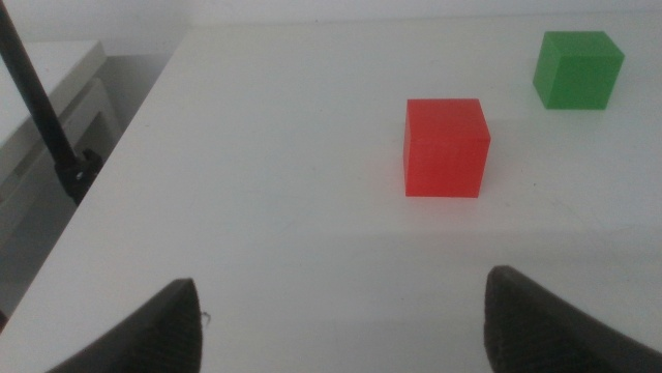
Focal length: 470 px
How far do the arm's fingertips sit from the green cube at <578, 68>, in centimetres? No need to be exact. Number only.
34

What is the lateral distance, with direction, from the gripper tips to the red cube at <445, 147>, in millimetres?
right by 67

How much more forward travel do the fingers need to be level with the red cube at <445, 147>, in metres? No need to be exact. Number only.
0.18

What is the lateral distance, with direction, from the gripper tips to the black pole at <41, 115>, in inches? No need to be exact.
left by 10

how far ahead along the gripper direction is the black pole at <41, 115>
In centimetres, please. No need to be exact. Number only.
33

